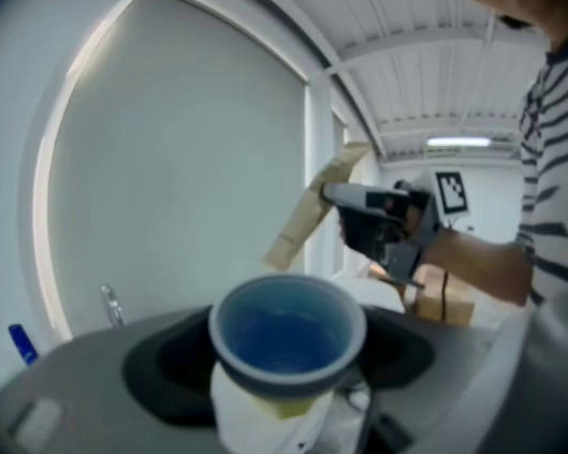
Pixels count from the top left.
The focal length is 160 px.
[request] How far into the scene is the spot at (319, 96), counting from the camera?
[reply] The camera is 1.265 m from the spot at (319, 96).
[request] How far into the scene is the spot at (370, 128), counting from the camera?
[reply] The camera is 2.280 m from the spot at (370, 128).
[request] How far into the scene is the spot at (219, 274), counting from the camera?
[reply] The camera is 0.776 m from the spot at (219, 274).
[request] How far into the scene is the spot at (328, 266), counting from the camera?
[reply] The camera is 1.412 m from the spot at (328, 266).
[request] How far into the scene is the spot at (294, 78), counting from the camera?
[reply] The camera is 1.170 m from the spot at (294, 78).
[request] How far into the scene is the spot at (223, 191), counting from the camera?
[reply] The camera is 0.776 m from the spot at (223, 191).
